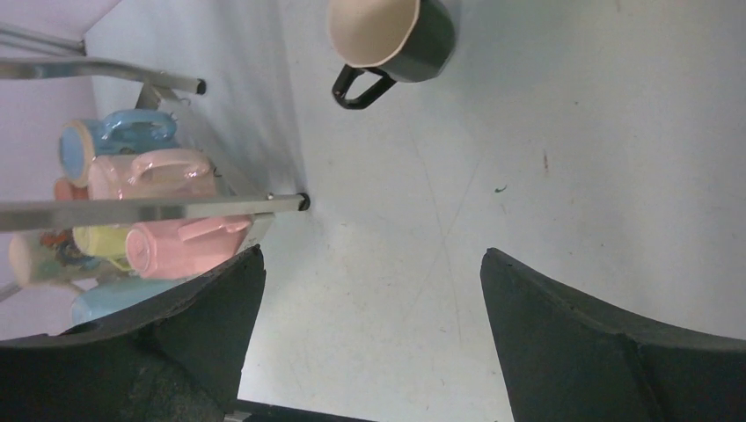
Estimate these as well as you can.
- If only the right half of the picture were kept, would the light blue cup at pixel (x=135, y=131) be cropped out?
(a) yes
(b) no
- a
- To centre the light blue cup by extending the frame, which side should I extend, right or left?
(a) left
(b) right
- a
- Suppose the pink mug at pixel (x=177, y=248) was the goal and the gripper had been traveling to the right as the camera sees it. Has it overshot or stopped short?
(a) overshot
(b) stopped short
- a
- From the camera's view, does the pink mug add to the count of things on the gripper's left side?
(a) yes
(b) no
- a
